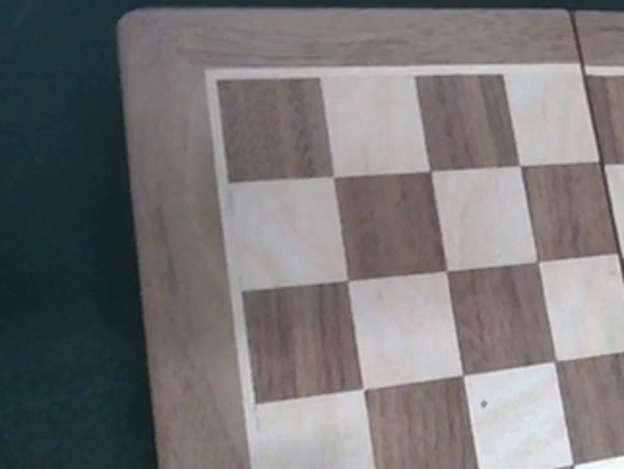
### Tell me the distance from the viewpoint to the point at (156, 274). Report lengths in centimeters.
Looks like 20.6 cm.

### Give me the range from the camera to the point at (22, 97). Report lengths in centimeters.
Close to 23.7 cm.

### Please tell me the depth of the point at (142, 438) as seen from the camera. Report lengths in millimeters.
216 mm.

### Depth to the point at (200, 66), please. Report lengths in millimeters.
Approximately 223 mm.

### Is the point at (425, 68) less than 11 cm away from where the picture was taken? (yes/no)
no

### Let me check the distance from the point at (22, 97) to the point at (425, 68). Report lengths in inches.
Somewhere around 4.7 in.

